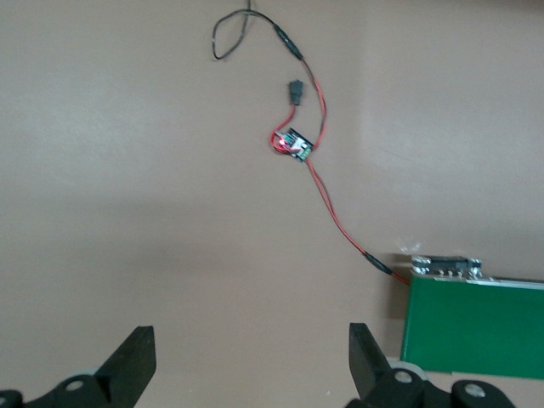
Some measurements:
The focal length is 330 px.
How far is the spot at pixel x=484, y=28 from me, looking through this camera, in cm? 51.9 centimeters
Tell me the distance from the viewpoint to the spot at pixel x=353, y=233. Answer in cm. 56.2 centimeters
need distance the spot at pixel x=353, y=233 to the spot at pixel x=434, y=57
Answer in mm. 314 millimeters
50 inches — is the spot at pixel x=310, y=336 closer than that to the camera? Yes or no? yes
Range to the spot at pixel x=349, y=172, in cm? 55.0 centimeters
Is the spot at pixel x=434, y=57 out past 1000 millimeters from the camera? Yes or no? no
